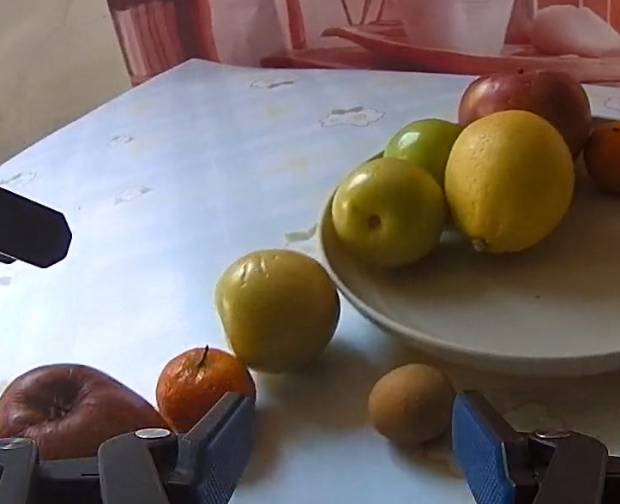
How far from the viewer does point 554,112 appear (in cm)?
28.5

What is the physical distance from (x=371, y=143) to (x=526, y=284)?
19.1cm

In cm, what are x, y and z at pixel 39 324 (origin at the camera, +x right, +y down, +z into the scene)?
(-14.2, 3.8, 31.4)

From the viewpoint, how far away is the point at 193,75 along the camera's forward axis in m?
0.651

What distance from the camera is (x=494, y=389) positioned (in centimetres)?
21.7

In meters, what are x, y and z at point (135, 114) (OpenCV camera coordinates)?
(-0.166, -0.129, 0.580)

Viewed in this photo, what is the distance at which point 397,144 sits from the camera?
12.04 inches

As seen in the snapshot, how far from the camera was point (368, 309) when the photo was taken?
23.0 centimetres

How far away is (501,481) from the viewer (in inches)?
3.66

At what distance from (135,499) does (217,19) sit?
0.773m

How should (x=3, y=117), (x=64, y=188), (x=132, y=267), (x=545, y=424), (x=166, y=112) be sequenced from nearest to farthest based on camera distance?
(x=545, y=424), (x=132, y=267), (x=64, y=188), (x=166, y=112), (x=3, y=117)

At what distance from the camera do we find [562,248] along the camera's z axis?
0.274m

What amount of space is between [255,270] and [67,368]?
0.258ft

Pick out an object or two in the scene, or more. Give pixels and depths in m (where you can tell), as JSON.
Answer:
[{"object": "dark red apple", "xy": [64, 414], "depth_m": 0.175}, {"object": "lemon", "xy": [510, 180], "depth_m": 0.249}, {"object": "cream plate", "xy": [553, 315], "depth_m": 0.238}, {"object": "kiwi", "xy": [412, 403], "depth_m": 0.197}, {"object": "loose green apple", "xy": [279, 311], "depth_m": 0.233}, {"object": "mandarin", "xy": [203, 388]}]

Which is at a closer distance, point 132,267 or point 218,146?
point 132,267

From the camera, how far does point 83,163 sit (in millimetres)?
496

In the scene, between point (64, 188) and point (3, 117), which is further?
point (3, 117)

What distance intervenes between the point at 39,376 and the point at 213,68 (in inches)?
21.02
